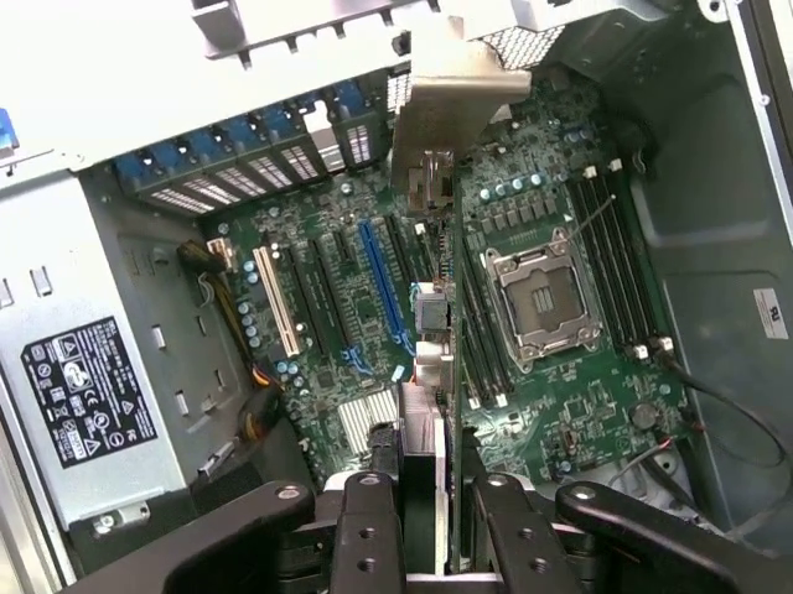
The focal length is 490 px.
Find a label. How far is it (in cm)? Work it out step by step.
Location: (87, 390)
Opposite edges: (64, 331), (111, 454)
Apparent span = sqrt((111 - 64)**2 + (454 - 331)**2) = 132 px
Real span ~ 6.5 cm
Depth = focal length * real span / apparent span = 490 * 6.5 / 132 = 24.1 cm
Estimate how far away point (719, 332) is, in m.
0.331
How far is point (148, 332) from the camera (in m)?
0.254
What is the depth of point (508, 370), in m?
0.386
